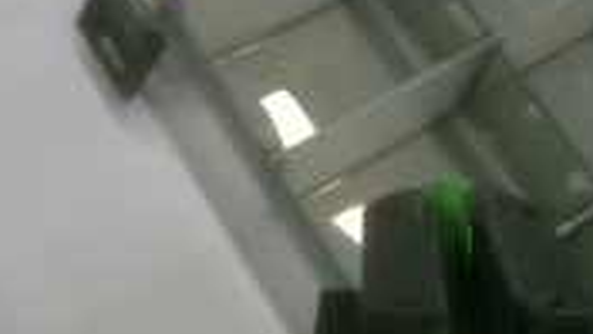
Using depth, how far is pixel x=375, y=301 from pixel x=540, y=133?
0.120 m
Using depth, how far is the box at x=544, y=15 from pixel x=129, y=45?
0.106 m
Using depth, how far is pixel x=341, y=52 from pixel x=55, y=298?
0.104 m
